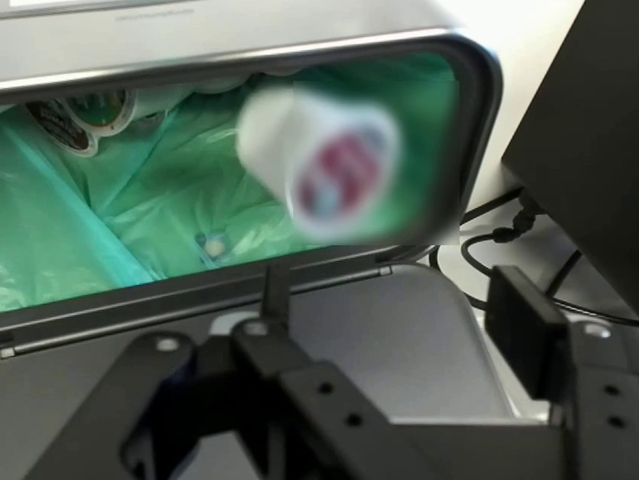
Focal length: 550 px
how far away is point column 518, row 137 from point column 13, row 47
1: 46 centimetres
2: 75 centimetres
1
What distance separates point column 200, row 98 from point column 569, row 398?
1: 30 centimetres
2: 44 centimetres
1
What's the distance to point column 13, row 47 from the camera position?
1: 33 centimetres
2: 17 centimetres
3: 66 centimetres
2
